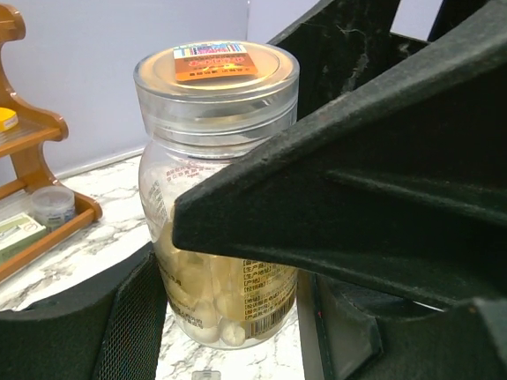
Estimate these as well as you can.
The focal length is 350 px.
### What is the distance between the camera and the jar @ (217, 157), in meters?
0.083 meters

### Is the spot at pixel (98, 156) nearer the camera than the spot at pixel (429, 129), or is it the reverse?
the spot at pixel (429, 129)

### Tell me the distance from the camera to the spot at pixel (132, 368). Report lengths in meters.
0.091 meters

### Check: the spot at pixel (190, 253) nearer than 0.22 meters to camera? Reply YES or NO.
YES

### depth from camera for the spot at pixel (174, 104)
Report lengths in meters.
0.075 meters

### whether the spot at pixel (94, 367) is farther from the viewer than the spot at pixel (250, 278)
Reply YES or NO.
NO

